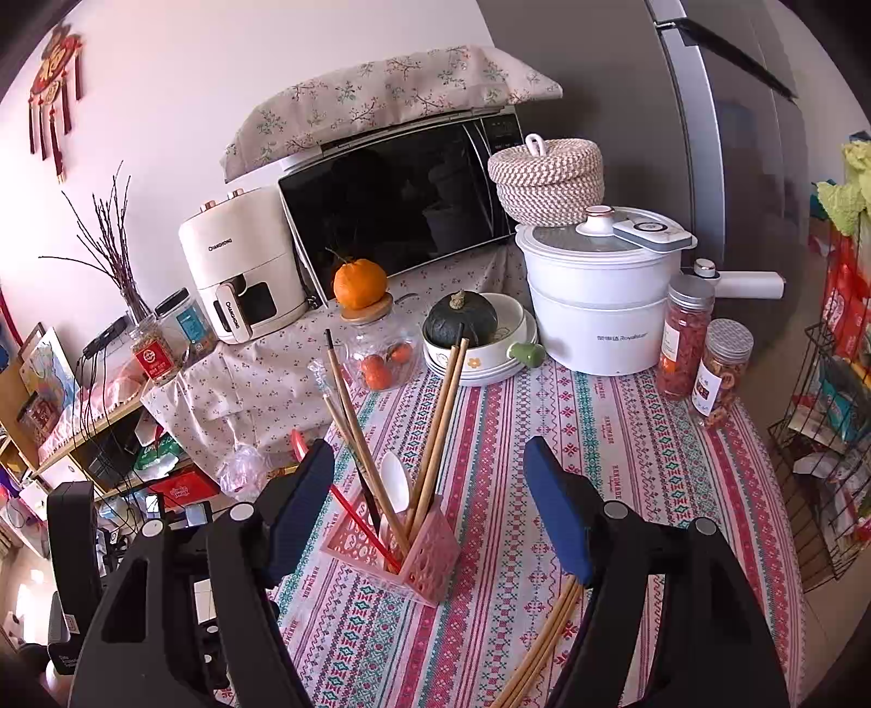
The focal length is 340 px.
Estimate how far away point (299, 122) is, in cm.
39.3
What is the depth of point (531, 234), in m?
0.413
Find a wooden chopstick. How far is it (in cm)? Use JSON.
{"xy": [422, 510], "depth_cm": 22.8}
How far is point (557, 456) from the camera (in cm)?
34.3
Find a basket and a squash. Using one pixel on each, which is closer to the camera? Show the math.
Basket: pixel (545, 180), depth ≈ 34.9 cm
Squash: pixel (467, 308), depth ≈ 45.3 cm
Comparison: 34.9 < 45.3
Closer: basket
